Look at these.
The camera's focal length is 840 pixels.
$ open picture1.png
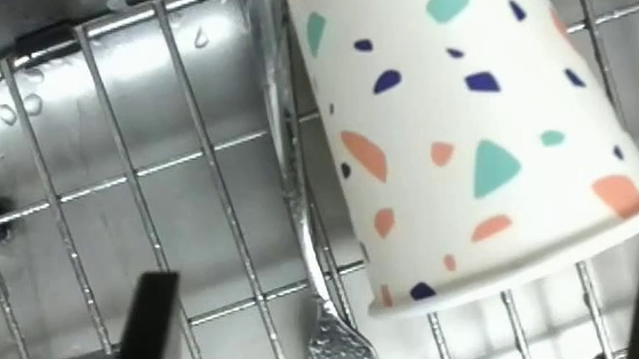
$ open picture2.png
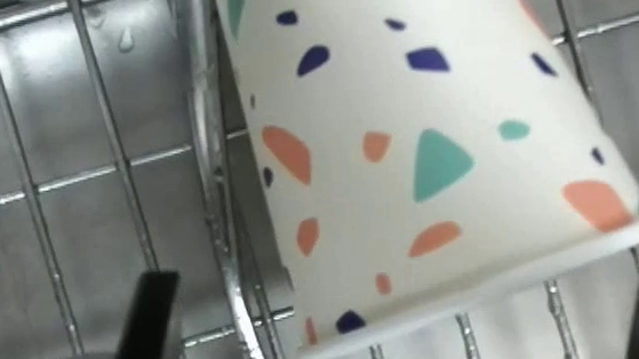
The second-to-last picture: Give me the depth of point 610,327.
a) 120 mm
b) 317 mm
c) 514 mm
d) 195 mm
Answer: b)
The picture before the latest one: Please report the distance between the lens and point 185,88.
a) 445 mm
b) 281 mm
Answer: b)
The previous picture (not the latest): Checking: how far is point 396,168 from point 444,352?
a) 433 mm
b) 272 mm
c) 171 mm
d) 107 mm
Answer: d)
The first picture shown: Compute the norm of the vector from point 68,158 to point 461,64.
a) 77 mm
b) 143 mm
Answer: b)
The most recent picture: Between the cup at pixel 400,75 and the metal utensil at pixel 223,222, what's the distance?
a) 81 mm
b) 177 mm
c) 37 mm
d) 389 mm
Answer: a)
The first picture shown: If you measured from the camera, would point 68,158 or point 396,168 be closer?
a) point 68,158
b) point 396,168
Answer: b)
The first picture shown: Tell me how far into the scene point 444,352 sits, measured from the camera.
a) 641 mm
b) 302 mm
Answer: b)
